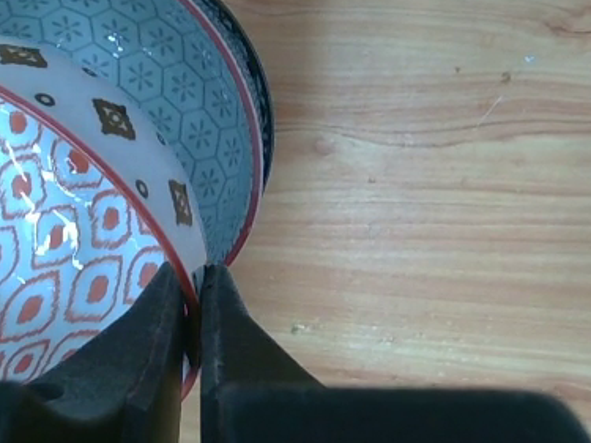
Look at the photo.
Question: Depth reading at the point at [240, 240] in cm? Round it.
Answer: 18cm

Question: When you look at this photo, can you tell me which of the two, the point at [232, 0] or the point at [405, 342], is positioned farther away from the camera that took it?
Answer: The point at [405, 342]

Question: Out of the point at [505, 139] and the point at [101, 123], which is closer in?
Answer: The point at [101, 123]

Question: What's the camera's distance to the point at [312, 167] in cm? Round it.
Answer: 26cm

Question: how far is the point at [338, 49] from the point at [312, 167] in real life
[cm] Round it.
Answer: 5cm

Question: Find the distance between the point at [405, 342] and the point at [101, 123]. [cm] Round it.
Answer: 21cm

